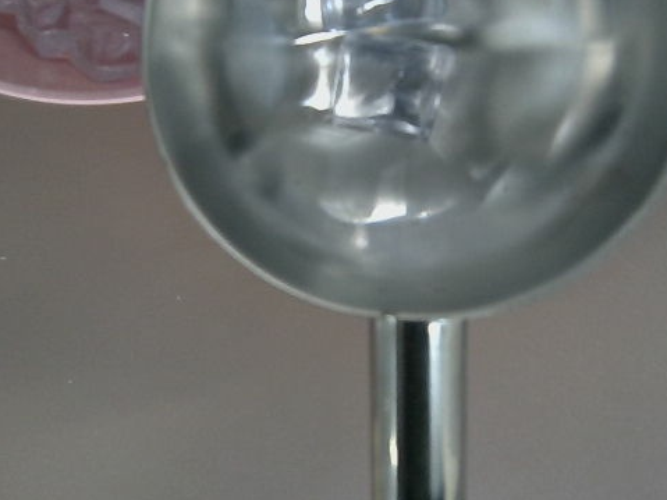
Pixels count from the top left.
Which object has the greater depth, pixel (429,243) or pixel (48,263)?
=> Pixel (48,263).
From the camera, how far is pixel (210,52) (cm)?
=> Approx. 13.1 centimetres.
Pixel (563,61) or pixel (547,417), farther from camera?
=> Pixel (547,417).
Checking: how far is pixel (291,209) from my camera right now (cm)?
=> Approx. 12.6 centimetres.
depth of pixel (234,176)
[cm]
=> Approx. 12.8 centimetres.
